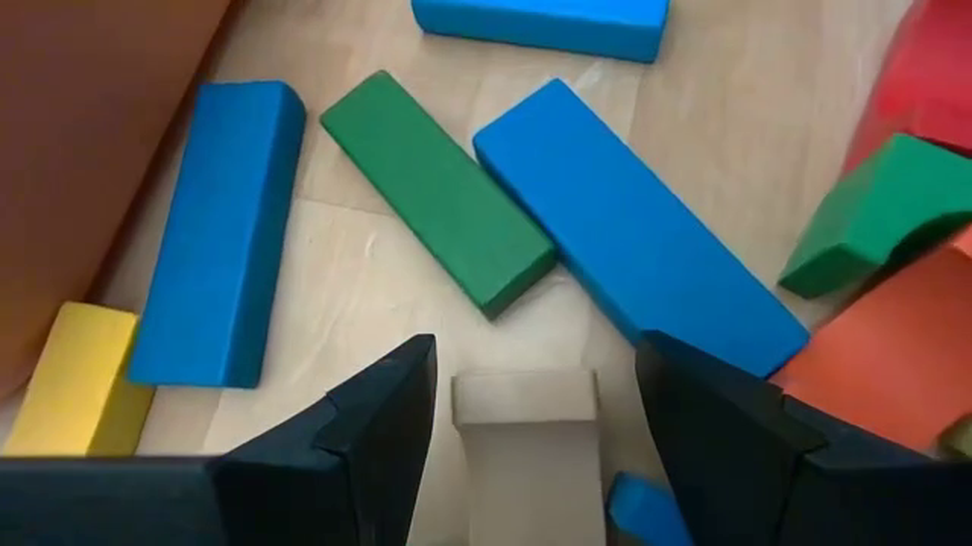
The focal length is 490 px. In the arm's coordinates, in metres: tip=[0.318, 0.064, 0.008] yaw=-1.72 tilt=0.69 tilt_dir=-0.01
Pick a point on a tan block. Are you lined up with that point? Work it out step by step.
Tan block: at (527, 398)
Spot straight below the gripper: (535, 363)
Offset right in the picture: about -0.002 m
Offset up in the picture: about -0.008 m
Picture right, in the arm's axes = (cos(yaw), sin(yaw)) = (cos(-1.72), sin(-1.72)) = (-0.149, -0.989)
Picture up, in the arm's axes = (-sin(yaw), cos(yaw)) = (0.989, -0.149)
Move = offset right * picture right + offset up * picture up = -0.002 * (-0.149, -0.989) + (-0.008) * (0.989, -0.149) = (-0.008, 0.003) m
Goal = tip + move = (0.318, 0.064) + (-0.008, 0.003) = (0.310, 0.067) m
Distance to move = sqrt((-0.008)^2 + 0.003^2) = 0.009 m
Lined up (within 0.02 m)? 0.009 < 0.02, so yes
